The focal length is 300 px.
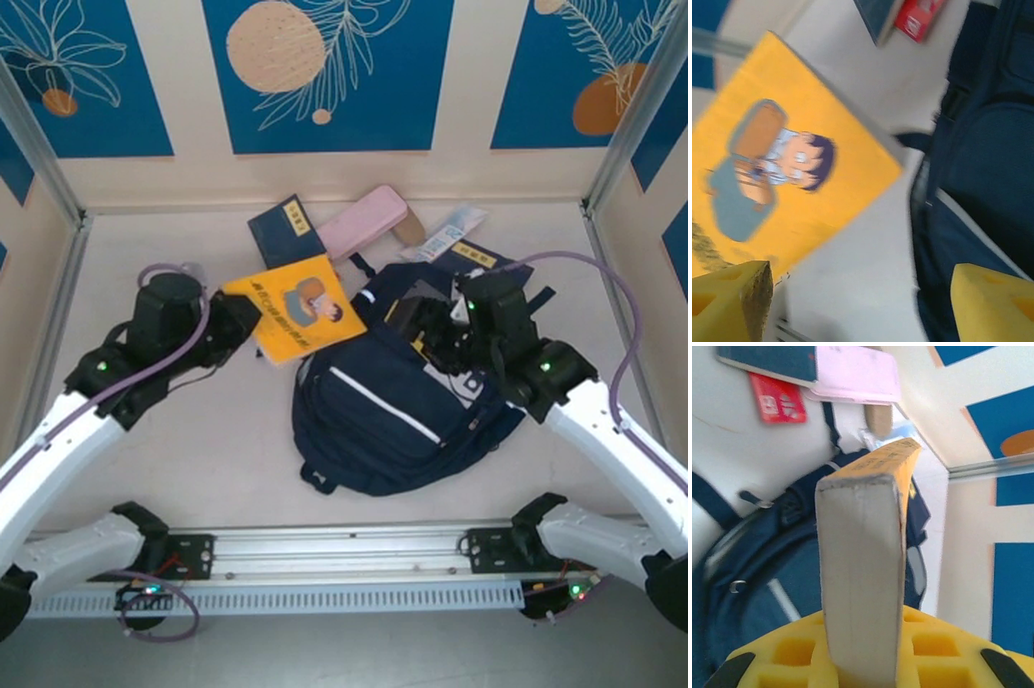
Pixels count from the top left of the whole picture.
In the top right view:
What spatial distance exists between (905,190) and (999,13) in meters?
0.233

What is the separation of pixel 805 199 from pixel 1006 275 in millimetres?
141

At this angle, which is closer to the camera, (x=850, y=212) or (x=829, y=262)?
(x=850, y=212)

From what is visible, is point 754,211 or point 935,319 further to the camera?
point 935,319

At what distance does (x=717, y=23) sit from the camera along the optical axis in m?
0.715

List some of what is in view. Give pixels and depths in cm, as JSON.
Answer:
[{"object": "book", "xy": [762, 178], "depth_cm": 20.9}]

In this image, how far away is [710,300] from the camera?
0.227 ft

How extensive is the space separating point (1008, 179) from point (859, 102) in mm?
309

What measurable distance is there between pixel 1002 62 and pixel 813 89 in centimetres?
16.2

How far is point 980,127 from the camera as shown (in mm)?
246

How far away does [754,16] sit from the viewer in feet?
2.314

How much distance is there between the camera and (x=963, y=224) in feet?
0.844

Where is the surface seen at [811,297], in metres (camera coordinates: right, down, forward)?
(-0.107, 0.262, 0.612)

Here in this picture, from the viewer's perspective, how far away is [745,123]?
0.215 metres

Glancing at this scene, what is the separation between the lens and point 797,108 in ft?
0.662

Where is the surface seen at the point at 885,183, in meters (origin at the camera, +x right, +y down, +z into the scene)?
(0.013, 0.007, 0.183)

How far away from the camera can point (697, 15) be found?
26.68 inches

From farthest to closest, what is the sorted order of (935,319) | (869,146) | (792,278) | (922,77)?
(792,278) → (922,77) → (935,319) → (869,146)
